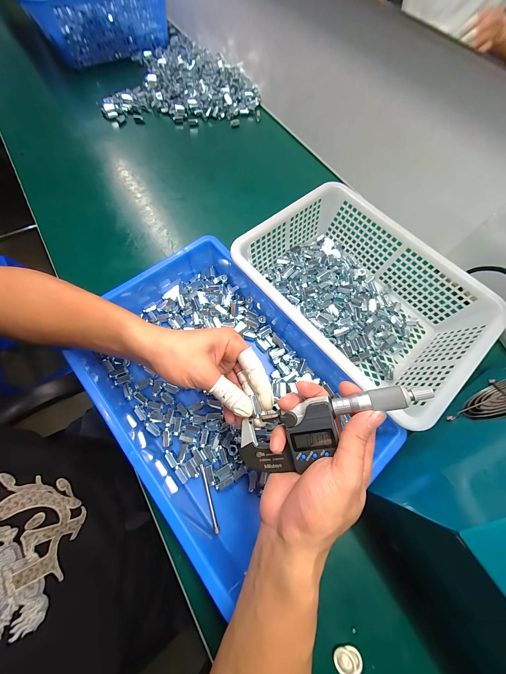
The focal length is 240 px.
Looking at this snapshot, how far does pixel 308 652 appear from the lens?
0.17 metres

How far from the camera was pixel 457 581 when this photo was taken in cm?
25.7

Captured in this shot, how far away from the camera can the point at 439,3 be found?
2.262ft

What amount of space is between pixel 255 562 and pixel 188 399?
0.18m

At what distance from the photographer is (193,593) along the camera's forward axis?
0.851 ft

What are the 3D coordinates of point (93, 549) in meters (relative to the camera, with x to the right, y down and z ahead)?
(-0.187, 0.247, 0.293)

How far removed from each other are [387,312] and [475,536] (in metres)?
0.30

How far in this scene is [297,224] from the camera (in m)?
0.38

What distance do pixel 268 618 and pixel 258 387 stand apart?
154 millimetres

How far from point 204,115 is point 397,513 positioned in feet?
2.68

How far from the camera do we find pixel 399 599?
0.27 metres

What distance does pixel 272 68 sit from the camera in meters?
0.52

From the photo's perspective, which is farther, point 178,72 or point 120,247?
point 178,72

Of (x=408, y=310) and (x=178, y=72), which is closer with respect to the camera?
(x=408, y=310)

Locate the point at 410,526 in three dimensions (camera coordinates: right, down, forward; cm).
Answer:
(16.9, 20.0, 26.9)

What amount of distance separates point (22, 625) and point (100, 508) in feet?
0.46

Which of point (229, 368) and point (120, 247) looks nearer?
point (229, 368)

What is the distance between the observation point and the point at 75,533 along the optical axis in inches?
10.60

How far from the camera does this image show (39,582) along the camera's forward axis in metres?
0.22

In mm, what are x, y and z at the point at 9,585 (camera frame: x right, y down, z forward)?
(-192, 194, 198)

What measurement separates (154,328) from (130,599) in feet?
1.14

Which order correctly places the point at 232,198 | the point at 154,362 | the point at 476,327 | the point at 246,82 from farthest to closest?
the point at 246,82 → the point at 232,198 → the point at 476,327 → the point at 154,362

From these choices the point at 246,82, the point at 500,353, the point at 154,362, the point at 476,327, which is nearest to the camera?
the point at 154,362
